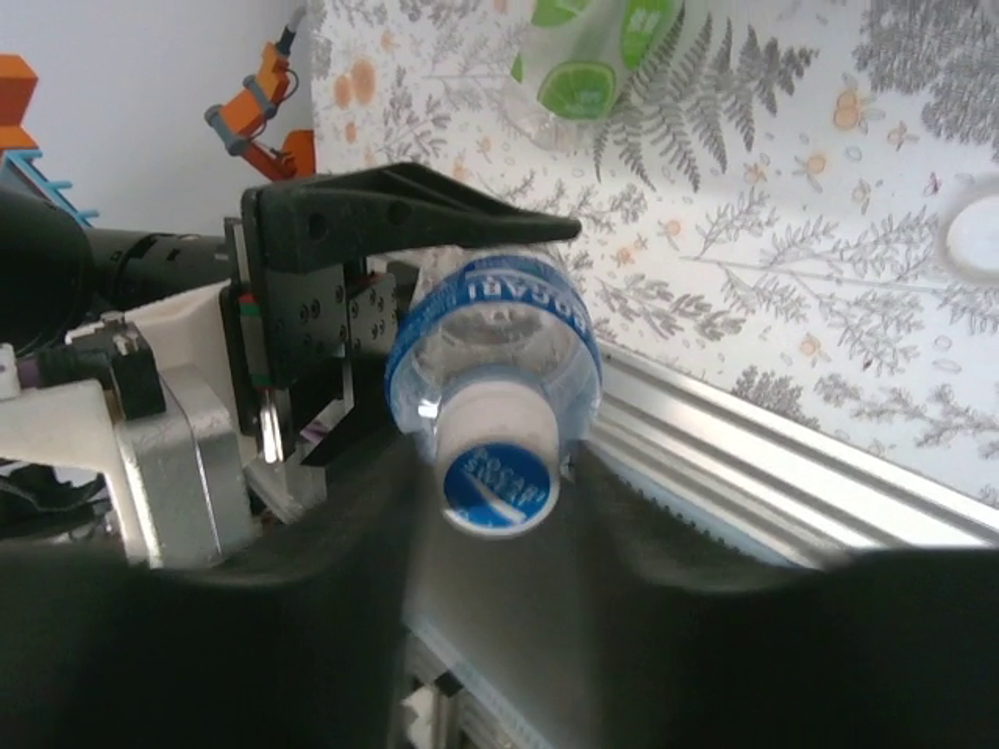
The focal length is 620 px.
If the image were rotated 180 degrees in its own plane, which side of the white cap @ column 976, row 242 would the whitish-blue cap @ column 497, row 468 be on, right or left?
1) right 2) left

1

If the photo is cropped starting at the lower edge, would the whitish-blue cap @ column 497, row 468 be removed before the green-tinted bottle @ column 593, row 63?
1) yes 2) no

1

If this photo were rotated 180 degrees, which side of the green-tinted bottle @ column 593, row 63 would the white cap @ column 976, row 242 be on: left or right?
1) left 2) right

1

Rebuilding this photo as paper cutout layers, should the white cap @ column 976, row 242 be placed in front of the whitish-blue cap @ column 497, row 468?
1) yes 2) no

2

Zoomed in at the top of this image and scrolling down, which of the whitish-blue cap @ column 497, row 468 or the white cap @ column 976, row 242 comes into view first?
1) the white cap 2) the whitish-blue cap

1

